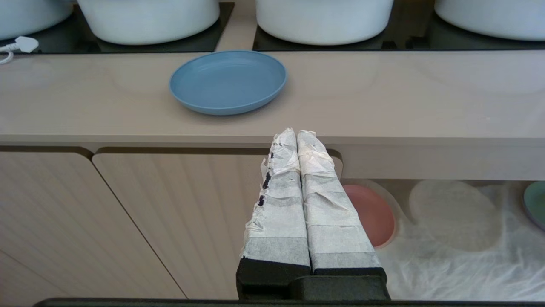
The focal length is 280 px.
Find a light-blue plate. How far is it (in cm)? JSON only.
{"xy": [228, 81], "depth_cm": 50.2}
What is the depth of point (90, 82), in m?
0.523
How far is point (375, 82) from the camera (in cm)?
49.8
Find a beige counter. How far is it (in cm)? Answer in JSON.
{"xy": [383, 98], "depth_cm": 46.4}
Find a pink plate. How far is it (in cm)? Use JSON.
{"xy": [373, 213], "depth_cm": 78.1}
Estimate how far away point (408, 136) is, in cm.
39.9
